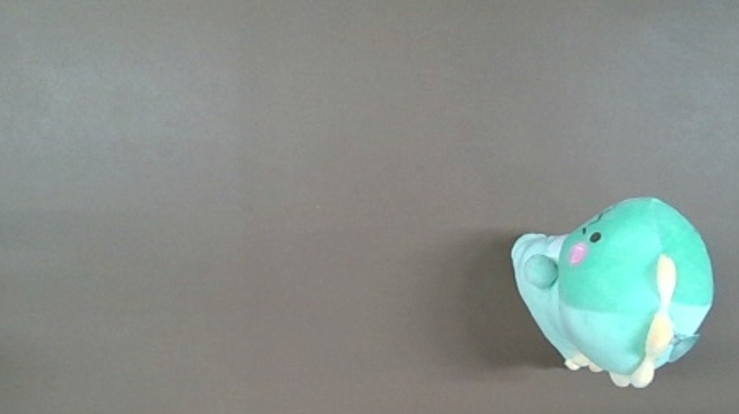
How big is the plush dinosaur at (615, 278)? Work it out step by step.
True size ≈ 12.1 cm
Endpoints: (595, 217), (650, 382)
Size in pixels = sqrt((650 - 595)^2 + (382 - 217)^2) = 174 px
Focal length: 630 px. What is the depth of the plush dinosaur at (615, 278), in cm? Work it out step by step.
Distance from the camera = focal length * true size / size in pixels = 630 * 12.1 / 174 = 43.8 cm
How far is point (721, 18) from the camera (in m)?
0.554
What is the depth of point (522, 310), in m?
0.598
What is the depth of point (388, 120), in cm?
57.1
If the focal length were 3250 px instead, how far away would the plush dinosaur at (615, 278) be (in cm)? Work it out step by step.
Distance from the camera = focal length * true size / size in pixels = 3250 * 12.1 / 174 = 226.0 cm
